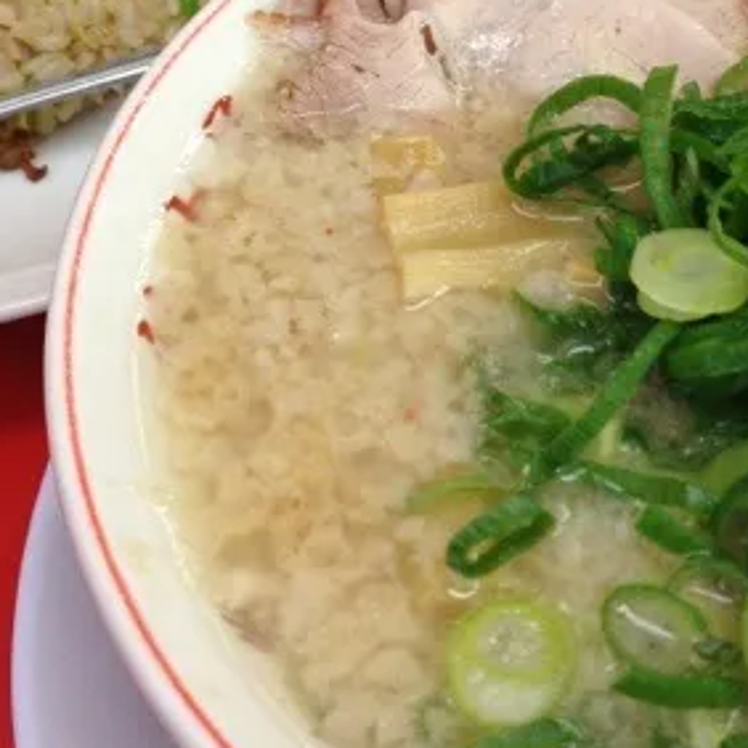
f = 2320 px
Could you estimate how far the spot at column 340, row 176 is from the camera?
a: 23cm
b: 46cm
b
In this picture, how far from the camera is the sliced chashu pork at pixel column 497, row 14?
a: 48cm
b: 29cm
a
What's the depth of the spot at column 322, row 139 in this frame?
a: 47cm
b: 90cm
a
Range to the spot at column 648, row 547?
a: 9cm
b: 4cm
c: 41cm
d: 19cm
c
